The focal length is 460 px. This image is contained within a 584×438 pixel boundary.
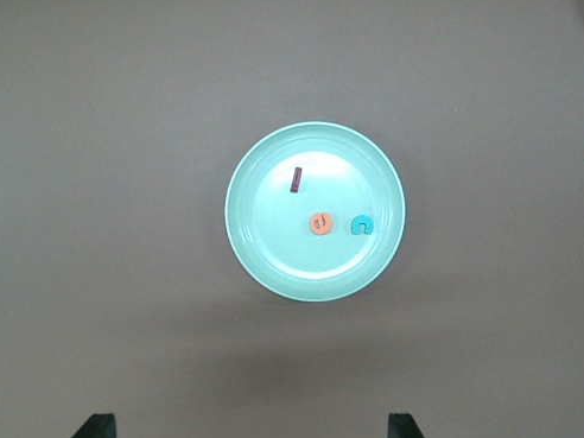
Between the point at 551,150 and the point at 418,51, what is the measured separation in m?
0.188

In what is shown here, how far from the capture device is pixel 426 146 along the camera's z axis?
0.529 m

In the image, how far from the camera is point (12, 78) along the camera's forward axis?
1.720 feet

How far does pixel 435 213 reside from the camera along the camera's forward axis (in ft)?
1.747

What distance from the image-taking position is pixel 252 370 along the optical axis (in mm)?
540

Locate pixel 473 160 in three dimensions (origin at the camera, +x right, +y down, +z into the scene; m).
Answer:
(0.205, -0.065, 0.530)

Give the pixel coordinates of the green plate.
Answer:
(313, 270)

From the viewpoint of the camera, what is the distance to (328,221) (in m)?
0.524

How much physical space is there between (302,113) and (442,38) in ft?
0.573

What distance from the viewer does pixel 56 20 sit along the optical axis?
1.712 ft

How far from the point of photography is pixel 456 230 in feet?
1.750

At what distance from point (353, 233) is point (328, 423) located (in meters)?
0.233

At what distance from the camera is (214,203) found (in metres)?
0.531

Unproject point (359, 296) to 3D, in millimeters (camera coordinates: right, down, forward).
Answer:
(78, 91, 536)

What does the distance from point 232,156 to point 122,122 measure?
13.0 cm
